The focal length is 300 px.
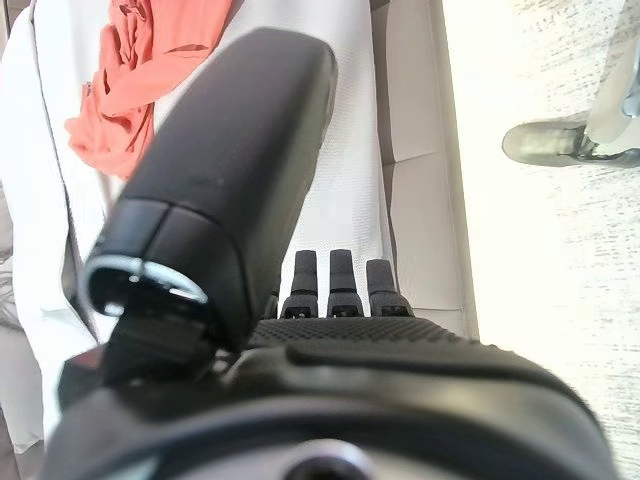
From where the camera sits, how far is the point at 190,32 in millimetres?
419

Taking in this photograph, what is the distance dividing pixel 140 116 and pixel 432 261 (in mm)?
530

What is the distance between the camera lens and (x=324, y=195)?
42.9cm

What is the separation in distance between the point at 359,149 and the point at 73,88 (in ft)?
2.199

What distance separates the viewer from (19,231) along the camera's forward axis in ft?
2.719

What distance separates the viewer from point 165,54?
442 millimetres

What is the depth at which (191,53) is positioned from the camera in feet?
1.379

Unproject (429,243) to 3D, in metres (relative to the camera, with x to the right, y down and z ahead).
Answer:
(0.217, 0.011, 0.496)

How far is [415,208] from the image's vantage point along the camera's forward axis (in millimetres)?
499

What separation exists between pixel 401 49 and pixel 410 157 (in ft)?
0.545

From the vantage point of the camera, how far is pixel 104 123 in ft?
1.761

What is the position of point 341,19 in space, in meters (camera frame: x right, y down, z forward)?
(0.064, -0.306, 0.430)

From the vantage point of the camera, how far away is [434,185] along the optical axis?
1.609 ft

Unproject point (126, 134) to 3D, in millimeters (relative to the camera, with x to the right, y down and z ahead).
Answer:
(-285, -172, 513)

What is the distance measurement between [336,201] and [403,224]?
0.460ft

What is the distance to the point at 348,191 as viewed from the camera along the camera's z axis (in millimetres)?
438

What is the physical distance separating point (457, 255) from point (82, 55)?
0.831 meters

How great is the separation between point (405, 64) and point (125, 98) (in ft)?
1.472
